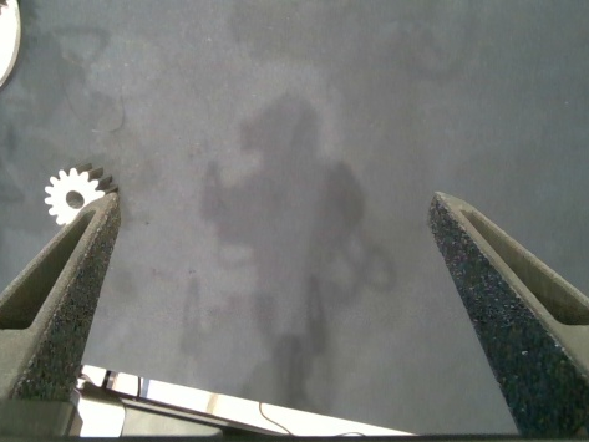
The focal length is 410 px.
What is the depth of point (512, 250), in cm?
9.6
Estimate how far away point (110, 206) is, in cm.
11.9
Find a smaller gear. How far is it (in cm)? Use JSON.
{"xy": [77, 187], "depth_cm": 31.7}
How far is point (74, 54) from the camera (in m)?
0.318
